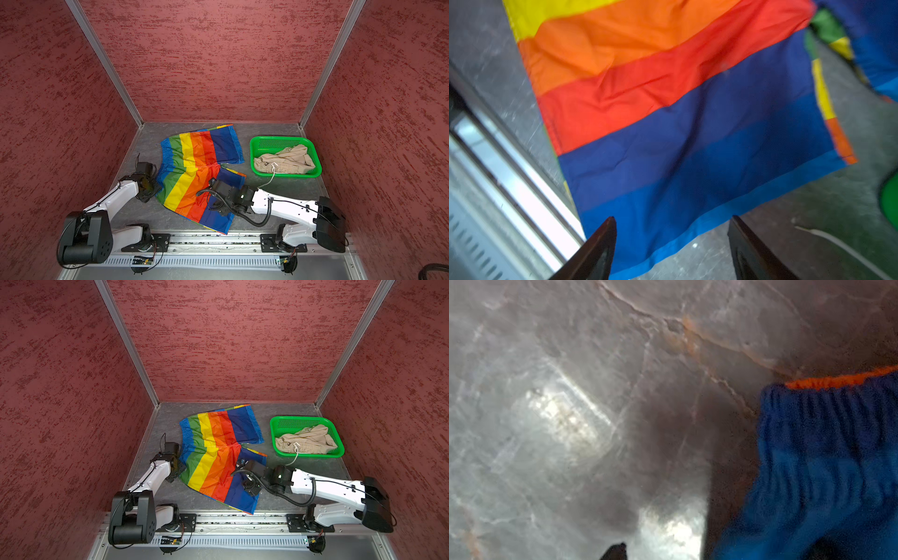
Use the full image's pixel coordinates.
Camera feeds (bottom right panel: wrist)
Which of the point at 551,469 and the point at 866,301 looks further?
the point at 551,469

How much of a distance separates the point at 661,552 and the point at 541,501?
1.61 inches

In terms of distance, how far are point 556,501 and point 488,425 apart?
0.095 ft

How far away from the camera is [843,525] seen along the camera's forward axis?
95mm

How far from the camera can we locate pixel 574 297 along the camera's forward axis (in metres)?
0.093

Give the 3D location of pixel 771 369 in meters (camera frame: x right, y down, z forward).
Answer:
(0.030, -0.014, 0.097)

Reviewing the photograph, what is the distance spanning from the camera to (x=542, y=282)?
0.092 metres

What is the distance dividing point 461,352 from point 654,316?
54 mm

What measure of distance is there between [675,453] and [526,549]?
55mm

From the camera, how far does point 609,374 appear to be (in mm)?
99

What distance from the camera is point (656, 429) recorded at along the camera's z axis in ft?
0.341

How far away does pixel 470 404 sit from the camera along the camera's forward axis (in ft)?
0.341

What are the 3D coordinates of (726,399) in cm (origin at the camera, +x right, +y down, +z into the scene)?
(1.7, -0.6, 10.0)

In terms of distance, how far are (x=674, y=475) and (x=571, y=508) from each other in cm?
3.3

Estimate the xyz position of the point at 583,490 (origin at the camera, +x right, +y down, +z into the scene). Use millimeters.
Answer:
(-27, 20, 111)

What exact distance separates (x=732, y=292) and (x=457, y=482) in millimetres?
97

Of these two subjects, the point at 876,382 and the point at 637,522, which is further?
the point at 637,522

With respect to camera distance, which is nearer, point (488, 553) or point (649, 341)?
point (649, 341)

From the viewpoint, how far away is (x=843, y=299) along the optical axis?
89 millimetres

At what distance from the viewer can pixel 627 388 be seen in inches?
3.95

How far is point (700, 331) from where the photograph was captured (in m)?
0.094
